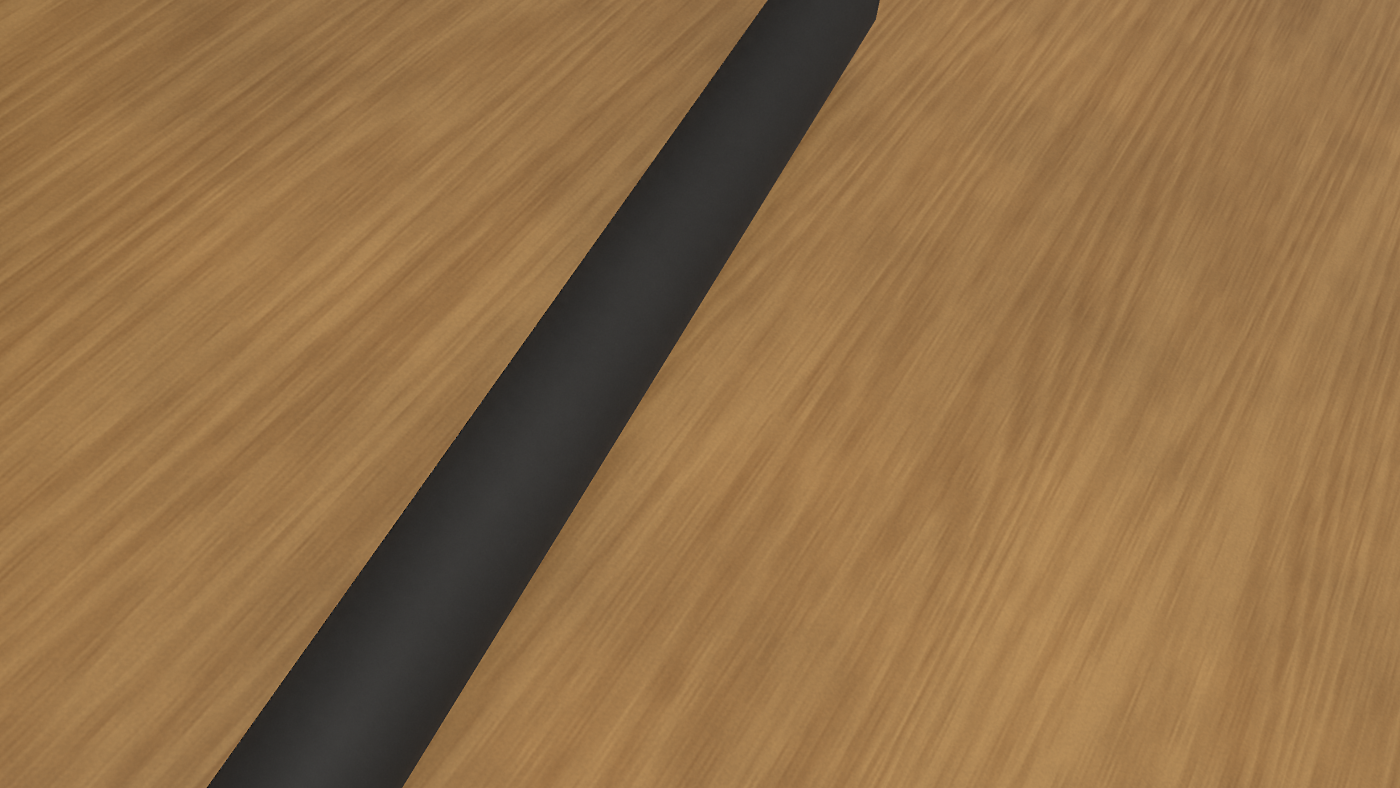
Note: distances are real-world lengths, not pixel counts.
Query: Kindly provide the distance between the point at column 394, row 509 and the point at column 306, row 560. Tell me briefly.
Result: Roughly 0.8 inches in a straight line.
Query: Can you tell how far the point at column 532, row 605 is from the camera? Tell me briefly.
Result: Around 13.4 inches.
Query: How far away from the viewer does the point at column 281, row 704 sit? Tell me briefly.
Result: Its depth is about 11.3 inches.
